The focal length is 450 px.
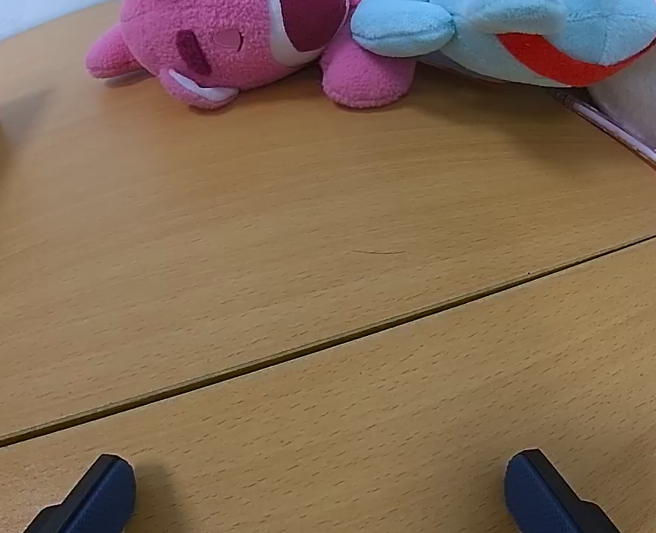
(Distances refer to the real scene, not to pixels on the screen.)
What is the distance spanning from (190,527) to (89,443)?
0.038 m

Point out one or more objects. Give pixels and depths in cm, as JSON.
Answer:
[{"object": "pink pen", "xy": [652, 157], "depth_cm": 20.7}, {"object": "pink plush", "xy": [245, 11], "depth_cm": 19.8}, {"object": "blue plush", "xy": [536, 4], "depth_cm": 14.9}]

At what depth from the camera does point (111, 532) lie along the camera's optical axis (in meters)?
0.081

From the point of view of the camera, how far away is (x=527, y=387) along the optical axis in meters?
0.117

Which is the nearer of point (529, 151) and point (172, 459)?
point (172, 459)

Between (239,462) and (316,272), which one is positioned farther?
(316,272)

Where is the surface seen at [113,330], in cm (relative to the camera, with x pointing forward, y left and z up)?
(12.9, 6.8, -1.9)

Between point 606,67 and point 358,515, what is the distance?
0.725ft

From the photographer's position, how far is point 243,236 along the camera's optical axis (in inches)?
6.19

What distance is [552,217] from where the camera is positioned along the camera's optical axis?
16.8cm

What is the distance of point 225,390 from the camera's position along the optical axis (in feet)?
0.385

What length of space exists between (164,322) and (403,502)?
3.44 inches

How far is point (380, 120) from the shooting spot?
0.220 m

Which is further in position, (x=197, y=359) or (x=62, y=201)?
(x=62, y=201)

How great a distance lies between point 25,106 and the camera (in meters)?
0.277

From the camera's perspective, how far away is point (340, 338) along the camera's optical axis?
0.128m

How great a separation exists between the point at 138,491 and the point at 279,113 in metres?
0.189

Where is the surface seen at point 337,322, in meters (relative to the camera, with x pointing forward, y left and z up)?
(0.131, -0.003, -0.017)
